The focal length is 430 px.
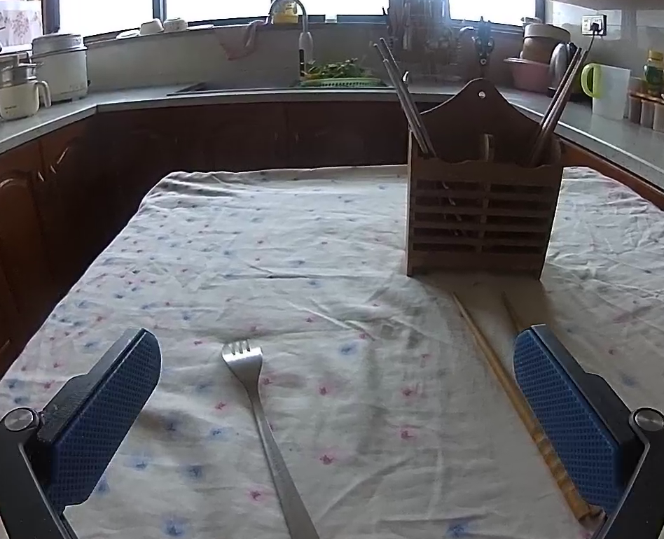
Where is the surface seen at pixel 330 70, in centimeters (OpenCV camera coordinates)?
(-0.7, -72.2, 146.0)

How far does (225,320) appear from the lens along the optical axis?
0.35m

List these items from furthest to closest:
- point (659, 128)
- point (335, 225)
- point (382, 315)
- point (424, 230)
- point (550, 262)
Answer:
point (659, 128) → point (335, 225) → point (550, 262) → point (424, 230) → point (382, 315)

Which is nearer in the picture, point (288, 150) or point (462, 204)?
point (462, 204)

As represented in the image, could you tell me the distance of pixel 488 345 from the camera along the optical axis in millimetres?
321

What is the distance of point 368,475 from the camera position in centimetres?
22.7

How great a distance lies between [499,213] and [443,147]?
8.9 cm

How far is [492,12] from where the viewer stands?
70.35 inches

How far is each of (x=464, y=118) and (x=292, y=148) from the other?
1075 millimetres

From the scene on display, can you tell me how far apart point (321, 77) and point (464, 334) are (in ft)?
4.45

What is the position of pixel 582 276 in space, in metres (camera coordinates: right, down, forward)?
(0.262, 0.016, 0.401)

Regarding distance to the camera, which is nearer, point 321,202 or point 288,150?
point 321,202

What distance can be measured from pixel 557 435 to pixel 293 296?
1.029ft

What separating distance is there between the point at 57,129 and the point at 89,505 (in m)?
1.30

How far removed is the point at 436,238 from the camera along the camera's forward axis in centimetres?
40.3

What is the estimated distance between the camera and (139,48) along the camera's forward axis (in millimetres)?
1719

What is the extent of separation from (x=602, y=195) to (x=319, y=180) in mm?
469

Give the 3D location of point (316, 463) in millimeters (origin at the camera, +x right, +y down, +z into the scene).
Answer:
(-9, 114, 235)

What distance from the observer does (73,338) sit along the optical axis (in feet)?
1.04

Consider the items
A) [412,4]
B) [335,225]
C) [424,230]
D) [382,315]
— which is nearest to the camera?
[382,315]

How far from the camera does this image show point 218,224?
0.52 m

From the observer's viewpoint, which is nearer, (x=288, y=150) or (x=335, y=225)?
(x=335, y=225)

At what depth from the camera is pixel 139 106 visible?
1320 millimetres
